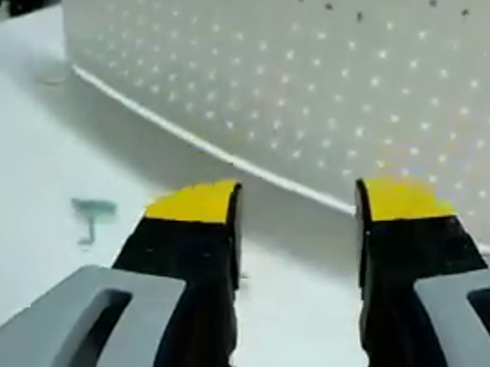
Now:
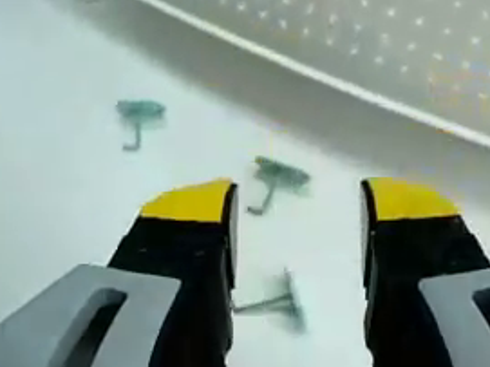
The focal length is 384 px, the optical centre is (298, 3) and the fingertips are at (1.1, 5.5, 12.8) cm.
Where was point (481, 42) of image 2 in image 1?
[430, 127]
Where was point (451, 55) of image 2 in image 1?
[399, 141]
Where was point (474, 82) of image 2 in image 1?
[423, 166]
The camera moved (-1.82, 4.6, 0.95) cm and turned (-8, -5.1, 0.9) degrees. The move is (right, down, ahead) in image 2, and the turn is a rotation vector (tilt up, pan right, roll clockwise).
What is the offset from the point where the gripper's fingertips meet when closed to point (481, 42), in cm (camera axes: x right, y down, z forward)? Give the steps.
Match in image 1: (430, 127)
Lens distortion: too large to triangulate
Depth by eye ≈ 29.4 cm
Right of the camera ≈ 15.3 cm
Down from the camera ≈ 3.3 cm
Offset = (right, down, depth) - fingertips = (15.3, 3.3, 29.4) - (1.1, 5.5, 12.8) = (14.2, -2.2, 16.6) cm
Is that point where the fingertips would close? no
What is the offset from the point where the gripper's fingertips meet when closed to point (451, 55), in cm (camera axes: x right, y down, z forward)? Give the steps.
Match in image 1: (399, 141)
Lens distortion: too large to triangulate
Depth by eye ≈ 31.2 cm
Right of the camera ≈ 13.2 cm
Down from the camera ≈ 4.5 cm
Offset = (right, down, depth) - fingertips = (13.2, 4.5, 31.2) - (1.1, 5.5, 12.8) = (12.1, -1.0, 18.4) cm
Is that point where the fingertips would close? no
